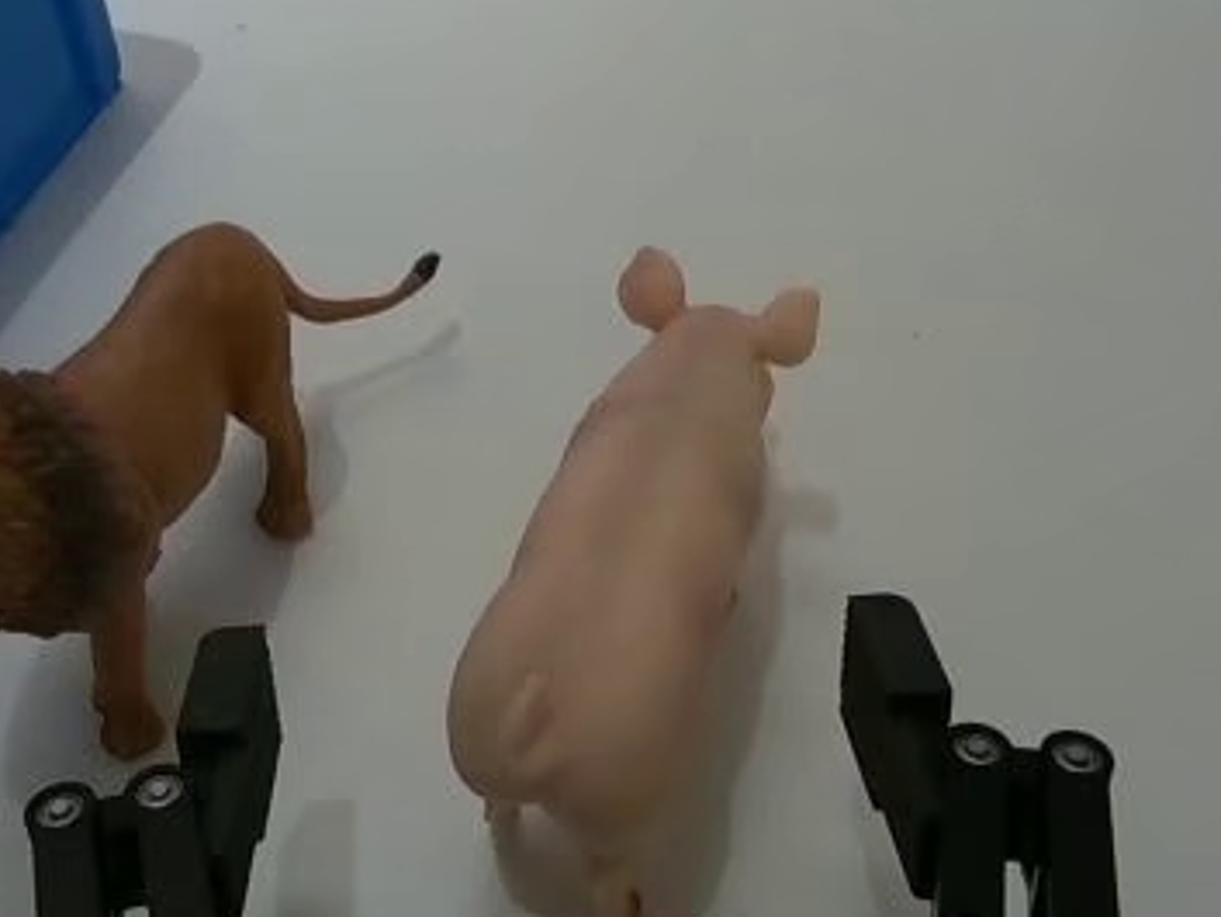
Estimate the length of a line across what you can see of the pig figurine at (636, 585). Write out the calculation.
Physical size ≈ 3.0 cm
Opposite edges: (516, 555), (730, 610)
Size in pixels = √((730 − 516)² + (610 − 555)²) = 221 px
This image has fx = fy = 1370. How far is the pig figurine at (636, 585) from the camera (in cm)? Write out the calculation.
Distance from the camera = focal length × physical size / size in pixels = 1370 × 3.0 / 221 = 18.6 cm
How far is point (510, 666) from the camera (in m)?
0.159
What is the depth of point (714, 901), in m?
0.186
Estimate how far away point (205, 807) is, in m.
0.147
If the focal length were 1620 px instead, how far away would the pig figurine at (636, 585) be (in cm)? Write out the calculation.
Distance from the camera = focal length × physical size / size in pixels = 1620 × 3.0 / 221 = 22.0 cm
